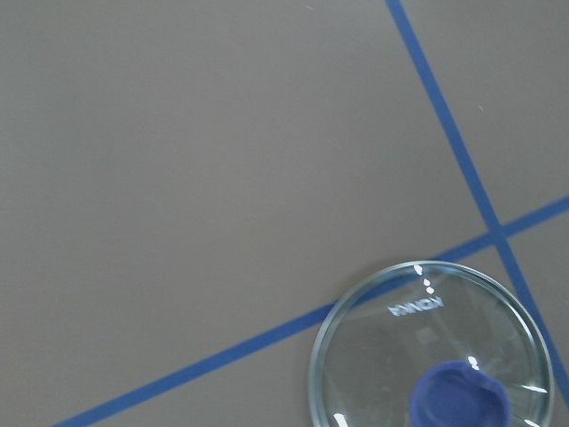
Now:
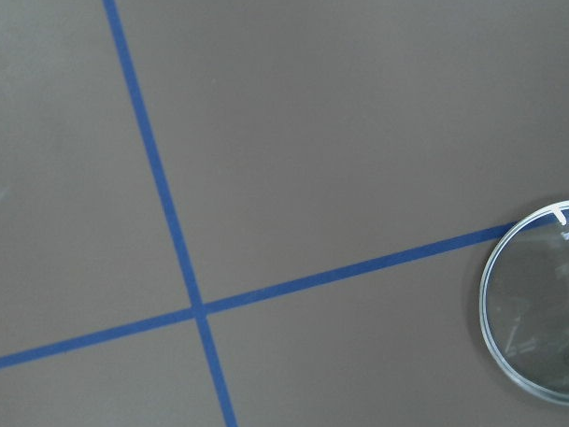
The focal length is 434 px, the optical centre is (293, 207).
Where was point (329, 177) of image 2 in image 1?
[117, 274]
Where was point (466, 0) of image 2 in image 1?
[248, 52]
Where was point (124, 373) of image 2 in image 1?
out of view
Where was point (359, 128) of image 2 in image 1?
[145, 212]
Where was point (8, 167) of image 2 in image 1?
out of view
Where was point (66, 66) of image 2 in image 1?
out of view
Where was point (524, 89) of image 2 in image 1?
[328, 143]
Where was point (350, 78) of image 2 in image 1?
[127, 156]
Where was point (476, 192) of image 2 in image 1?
[292, 268]
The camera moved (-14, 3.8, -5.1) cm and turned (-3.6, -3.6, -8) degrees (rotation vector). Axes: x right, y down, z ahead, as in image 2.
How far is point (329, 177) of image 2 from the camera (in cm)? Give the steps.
In image 1: (117, 274)
Lens distortion: small
Corrected for the turn = (117, 274) rotated by (3.6, 3.6, 8) degrees = (143, 223)
Parallax in x = 143 - 329 = -186 px
Pixels from centre = 143 - 293 = -150 px
Depth = (focal length × move right - pixels from centre × move ahead) / parallax = (434 × (-14) - (-150) × (-5.1)) / (-186) = (-6076 - 765) / (-186) = -6841 / (-186) = 36.8 cm
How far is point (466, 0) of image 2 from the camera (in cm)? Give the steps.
In image 1: (248, 52)
Lens distortion: small
Corrected for the turn = (248, 52) rotated by (3.6, 3.6, 8) degrees = (299, 18)
Parallax in x = 299 - 466 = -167 px
Pixels from centre = 299 - 293 = 6 px
Depth = (focal length × move right - pixels from centre × move ahead) / parallax = (434 × (-14) - 6 × (-5.1)) / (-167) = (-6076 - (-30.6)) / (-167) = -6045.4 / (-167) = 36.2 cm
